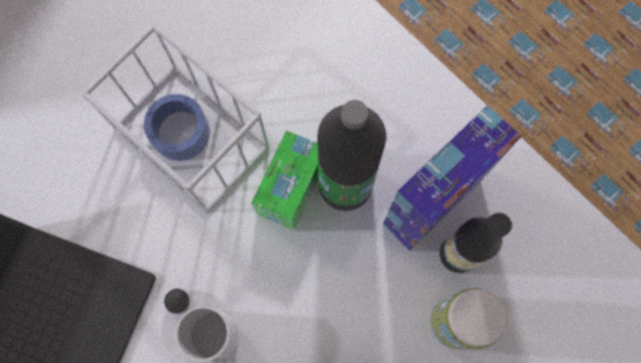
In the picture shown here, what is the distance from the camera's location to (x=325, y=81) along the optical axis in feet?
3.43

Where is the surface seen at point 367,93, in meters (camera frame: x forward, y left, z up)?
(1.039, -0.078, 0.148)

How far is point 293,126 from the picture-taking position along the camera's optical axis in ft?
3.36

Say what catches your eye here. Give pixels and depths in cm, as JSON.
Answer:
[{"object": "box", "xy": [449, 176], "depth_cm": 77.7}, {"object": "bottle", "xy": [349, 154], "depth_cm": 74.3}]

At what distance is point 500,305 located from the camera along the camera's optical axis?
0.80 meters

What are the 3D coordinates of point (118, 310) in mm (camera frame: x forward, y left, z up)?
(929, 317, -202)

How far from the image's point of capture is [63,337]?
917 millimetres

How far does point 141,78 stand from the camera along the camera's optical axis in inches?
41.35

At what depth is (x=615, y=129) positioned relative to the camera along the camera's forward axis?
6.370 ft

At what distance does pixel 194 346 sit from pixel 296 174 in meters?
0.31

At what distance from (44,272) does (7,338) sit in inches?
4.48

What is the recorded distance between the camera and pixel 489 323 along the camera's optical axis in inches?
31.31

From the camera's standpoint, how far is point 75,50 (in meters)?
1.07
